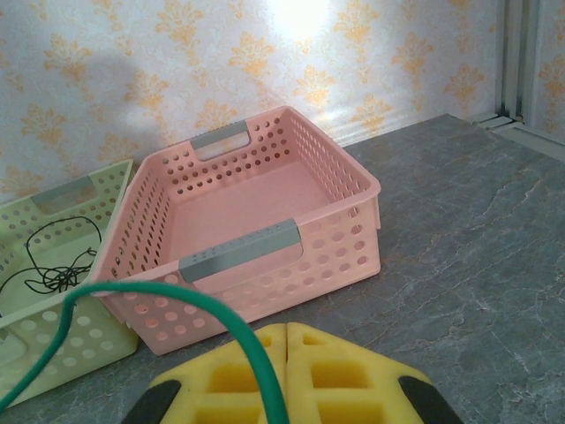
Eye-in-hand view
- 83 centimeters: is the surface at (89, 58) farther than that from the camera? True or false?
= false
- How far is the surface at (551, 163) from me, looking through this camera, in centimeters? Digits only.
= 34.0
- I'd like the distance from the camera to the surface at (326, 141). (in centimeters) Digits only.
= 32.9
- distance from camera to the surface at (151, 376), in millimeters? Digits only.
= 257
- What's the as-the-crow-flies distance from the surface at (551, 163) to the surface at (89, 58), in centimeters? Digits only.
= 52.9
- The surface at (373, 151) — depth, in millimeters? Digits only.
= 473
